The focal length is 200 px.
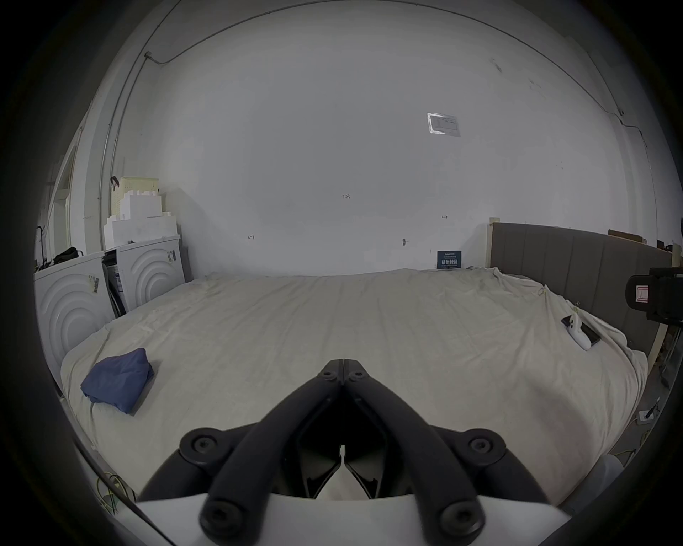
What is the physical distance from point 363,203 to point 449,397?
1.070 m

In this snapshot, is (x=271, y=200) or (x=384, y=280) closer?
(x=384, y=280)

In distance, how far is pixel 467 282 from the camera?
0.840 metres

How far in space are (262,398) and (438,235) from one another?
1.217 m

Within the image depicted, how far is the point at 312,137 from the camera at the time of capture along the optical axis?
1.053 m

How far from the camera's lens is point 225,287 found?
38.57 inches

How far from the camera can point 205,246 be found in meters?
1.278

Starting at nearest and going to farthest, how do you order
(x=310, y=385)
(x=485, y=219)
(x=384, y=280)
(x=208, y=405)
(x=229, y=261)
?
(x=310, y=385) < (x=208, y=405) < (x=384, y=280) < (x=485, y=219) < (x=229, y=261)

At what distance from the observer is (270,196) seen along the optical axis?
116.4 centimetres

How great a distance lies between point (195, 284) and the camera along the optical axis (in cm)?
103.3

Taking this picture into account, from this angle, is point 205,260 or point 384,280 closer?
point 384,280

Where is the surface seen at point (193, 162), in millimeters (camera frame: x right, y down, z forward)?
(-1148, -858, 1120)

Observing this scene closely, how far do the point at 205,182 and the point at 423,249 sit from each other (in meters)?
1.591

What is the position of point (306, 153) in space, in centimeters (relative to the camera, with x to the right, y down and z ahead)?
(-22.1, -74.0, 108.3)

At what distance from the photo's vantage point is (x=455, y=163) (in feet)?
3.363

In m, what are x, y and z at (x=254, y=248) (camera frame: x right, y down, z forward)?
(-0.585, -0.169, 1.253)

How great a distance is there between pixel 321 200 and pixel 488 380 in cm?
115.4

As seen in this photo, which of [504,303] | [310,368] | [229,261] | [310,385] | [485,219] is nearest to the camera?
[310,385]

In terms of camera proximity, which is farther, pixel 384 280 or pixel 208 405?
pixel 384 280

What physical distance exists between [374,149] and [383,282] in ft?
2.584

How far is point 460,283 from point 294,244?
3.167ft

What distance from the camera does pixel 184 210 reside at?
122.0 cm

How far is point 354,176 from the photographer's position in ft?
3.621
